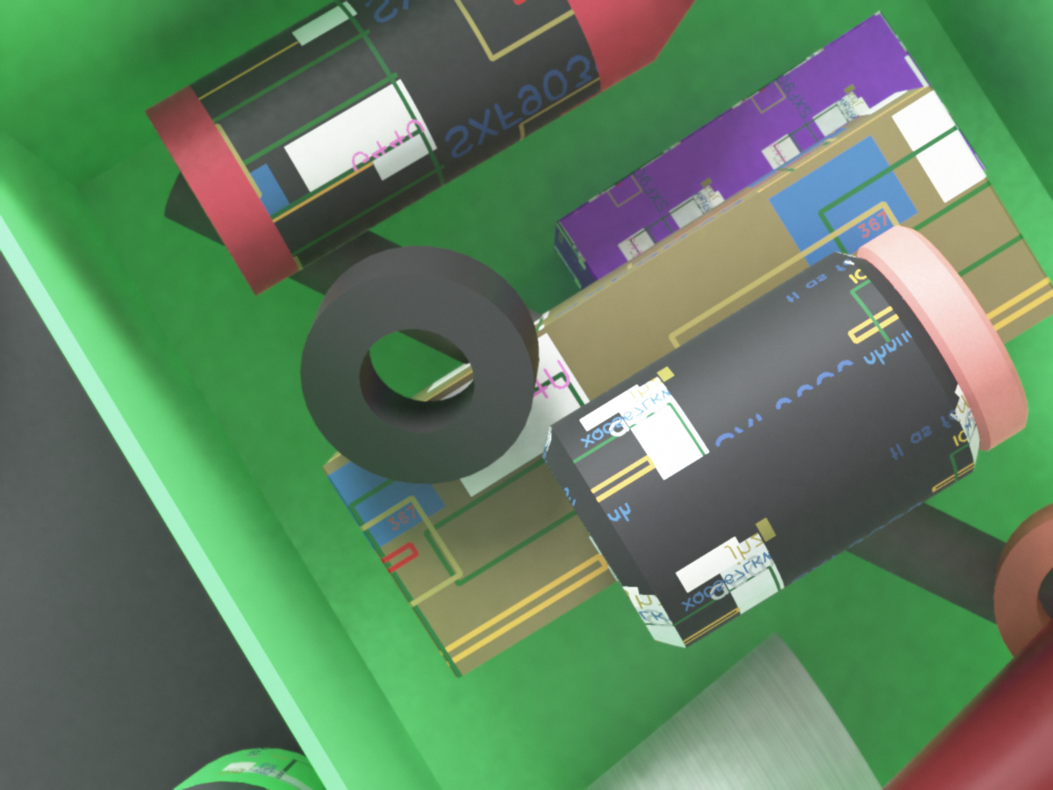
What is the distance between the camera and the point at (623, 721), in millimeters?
759
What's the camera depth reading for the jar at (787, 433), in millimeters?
554
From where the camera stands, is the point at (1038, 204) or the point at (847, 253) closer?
point at (847, 253)
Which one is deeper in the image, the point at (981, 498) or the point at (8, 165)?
point at (981, 498)
